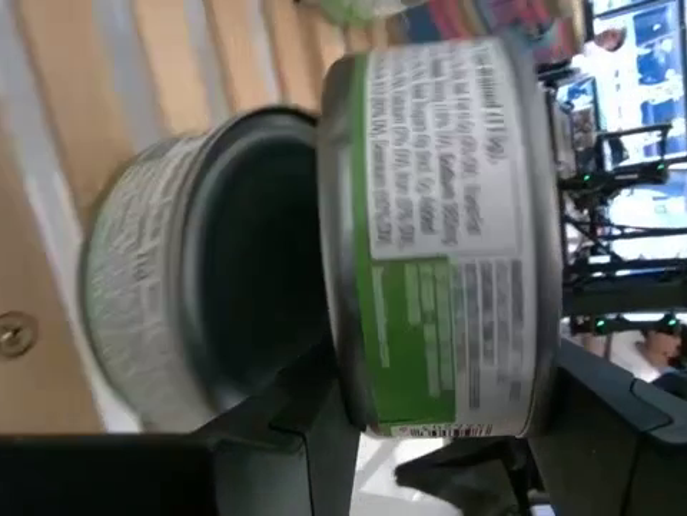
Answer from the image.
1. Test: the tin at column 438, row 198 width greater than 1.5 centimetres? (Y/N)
Y
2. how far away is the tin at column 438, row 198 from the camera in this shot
about 6.7 centimetres
